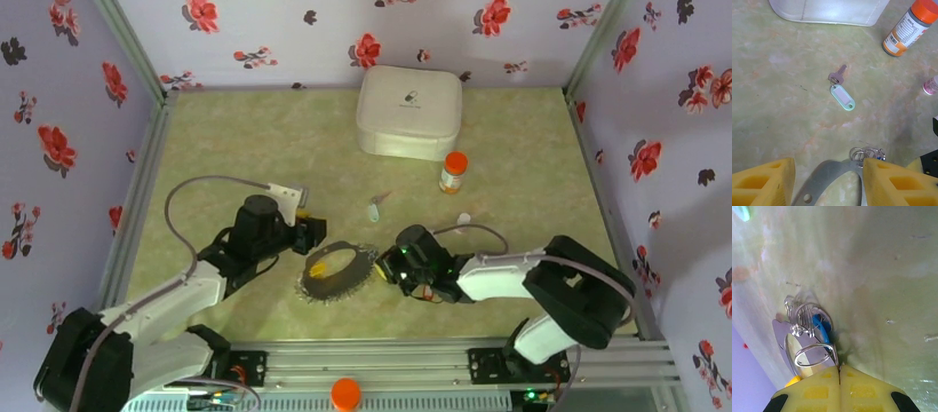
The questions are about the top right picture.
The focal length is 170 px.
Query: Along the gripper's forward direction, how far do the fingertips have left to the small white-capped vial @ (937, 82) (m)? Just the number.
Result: 0.238
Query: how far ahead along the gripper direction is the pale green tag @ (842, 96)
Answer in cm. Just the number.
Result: 17.0
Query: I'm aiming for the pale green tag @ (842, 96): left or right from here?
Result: right
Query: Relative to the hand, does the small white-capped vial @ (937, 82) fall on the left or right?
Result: right
